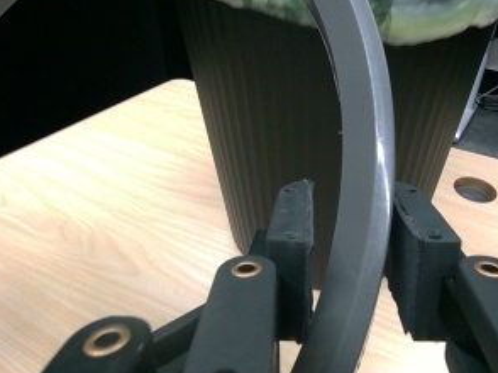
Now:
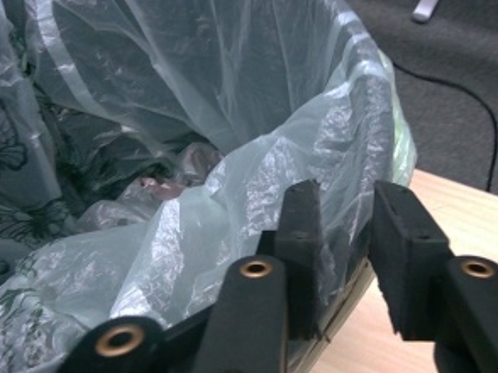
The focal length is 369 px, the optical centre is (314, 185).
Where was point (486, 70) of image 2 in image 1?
out of view
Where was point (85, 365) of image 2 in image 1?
on the gripper
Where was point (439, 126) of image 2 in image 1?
hidden
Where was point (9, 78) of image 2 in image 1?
out of view
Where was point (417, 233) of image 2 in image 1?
on the gripper
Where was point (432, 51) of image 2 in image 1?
hidden
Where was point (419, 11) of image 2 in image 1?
hidden
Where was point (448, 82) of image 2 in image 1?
hidden
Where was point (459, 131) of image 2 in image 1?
out of view
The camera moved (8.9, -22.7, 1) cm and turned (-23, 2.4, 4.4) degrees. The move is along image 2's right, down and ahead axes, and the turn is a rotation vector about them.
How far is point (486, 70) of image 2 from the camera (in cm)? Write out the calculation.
In image 1: out of view, so can't triangulate
Estimated depth ≈ 136.4 cm
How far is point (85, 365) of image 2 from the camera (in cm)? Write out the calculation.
In image 1: it moves with the camera, so can't triangulate
Estimated depth ≈ 5.0 cm
